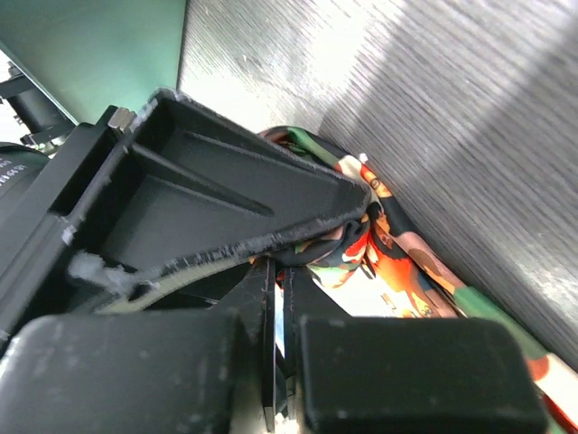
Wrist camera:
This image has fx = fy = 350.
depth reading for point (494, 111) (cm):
7.3
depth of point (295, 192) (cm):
12.2
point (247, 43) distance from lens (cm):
15.3
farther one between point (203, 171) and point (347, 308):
point (347, 308)
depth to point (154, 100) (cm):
11.7
